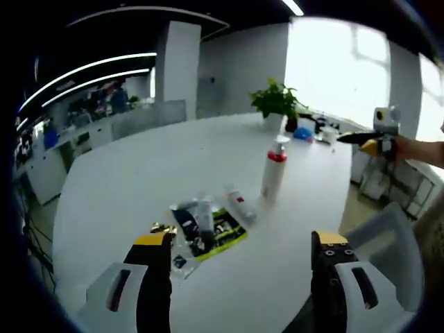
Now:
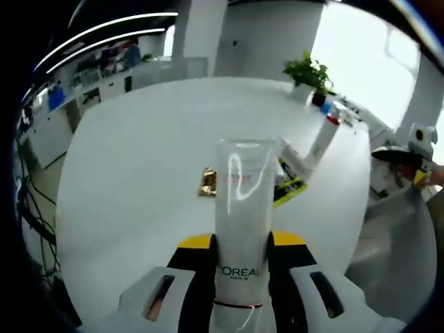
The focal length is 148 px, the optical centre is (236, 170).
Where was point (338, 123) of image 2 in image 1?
[282, 158]
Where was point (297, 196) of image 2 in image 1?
[232, 247]
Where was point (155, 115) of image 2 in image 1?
[124, 171]
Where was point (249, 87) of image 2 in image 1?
[218, 127]
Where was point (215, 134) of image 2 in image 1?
[167, 190]
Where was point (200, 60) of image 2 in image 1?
[179, 102]
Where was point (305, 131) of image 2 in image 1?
hidden
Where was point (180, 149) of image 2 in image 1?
[137, 206]
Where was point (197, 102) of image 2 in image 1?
[162, 154]
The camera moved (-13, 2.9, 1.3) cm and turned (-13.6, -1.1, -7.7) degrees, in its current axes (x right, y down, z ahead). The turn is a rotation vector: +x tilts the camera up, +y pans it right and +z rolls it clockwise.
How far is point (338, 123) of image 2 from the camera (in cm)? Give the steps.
Same point in image 1: (282, 158)
Lens distortion: too large to triangulate
Depth by eye ≈ 27.6 cm
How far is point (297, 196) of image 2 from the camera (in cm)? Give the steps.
Same point in image 1: (232, 247)
Lens distortion: too large to triangulate
Depth by eye ≈ 26.7 cm
